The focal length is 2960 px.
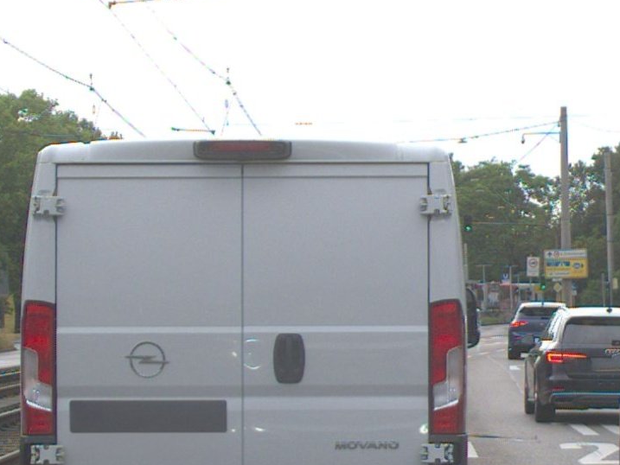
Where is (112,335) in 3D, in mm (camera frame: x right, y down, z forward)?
(-839, 437, 12605)

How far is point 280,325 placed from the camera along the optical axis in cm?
1260

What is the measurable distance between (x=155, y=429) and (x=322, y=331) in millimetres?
819

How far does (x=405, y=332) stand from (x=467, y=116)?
37.5 inches

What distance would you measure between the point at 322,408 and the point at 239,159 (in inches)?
43.7

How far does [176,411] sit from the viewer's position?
495 inches

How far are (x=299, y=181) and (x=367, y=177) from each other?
0.29 m

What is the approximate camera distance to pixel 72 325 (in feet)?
41.4

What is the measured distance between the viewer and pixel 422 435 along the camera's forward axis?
41.3 ft

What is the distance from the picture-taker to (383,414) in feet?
41.3

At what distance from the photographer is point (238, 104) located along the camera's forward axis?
1266 centimetres

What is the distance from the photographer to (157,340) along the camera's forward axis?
41.3 feet

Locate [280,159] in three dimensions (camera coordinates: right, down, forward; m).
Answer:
(-0.13, -0.31, 12.65)

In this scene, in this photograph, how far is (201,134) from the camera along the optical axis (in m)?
12.6

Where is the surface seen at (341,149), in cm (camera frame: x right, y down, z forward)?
(13, -35, 1266)

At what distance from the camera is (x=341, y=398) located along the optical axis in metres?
12.6
